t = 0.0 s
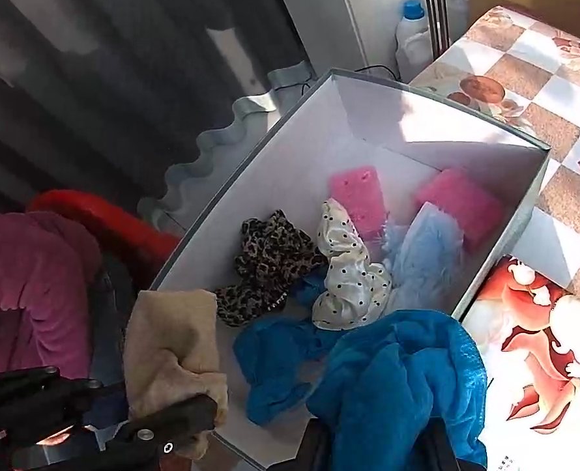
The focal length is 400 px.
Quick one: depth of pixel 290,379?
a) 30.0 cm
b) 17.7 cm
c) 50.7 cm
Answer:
a
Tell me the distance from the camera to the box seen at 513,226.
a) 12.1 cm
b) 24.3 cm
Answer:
b
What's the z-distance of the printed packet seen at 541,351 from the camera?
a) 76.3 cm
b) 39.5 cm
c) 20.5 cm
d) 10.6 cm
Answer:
c
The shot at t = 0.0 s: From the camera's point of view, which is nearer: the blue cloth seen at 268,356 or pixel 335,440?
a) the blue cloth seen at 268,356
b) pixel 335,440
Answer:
b
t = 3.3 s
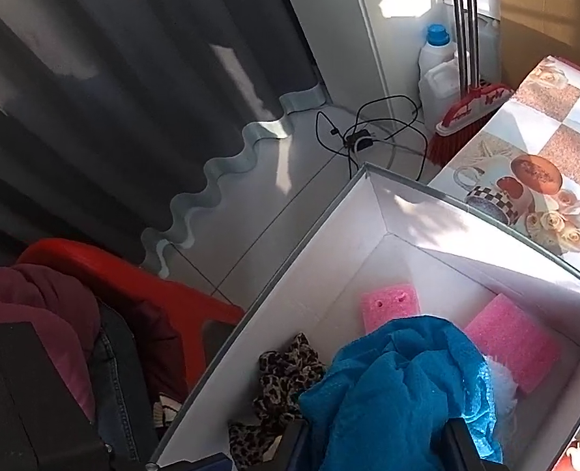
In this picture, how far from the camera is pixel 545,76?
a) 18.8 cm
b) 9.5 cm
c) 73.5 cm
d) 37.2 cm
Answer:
d
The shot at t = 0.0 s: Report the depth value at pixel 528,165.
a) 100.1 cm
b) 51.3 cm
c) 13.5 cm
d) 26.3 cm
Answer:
d
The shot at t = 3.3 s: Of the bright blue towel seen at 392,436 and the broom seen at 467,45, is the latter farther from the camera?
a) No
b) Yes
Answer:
b
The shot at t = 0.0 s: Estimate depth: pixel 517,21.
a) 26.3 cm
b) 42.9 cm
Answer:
b
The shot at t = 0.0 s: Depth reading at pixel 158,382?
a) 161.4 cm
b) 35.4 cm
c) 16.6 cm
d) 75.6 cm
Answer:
c
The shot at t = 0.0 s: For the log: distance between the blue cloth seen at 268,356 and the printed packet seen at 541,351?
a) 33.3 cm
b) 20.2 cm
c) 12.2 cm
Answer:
b
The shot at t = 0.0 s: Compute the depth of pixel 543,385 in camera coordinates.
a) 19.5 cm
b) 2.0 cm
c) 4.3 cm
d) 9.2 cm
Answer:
a
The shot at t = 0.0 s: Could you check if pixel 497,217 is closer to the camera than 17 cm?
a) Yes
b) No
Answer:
b
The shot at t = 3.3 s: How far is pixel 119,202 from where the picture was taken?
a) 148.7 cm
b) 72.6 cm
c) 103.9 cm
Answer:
c
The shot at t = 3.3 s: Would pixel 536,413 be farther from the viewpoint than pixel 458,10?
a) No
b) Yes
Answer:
a
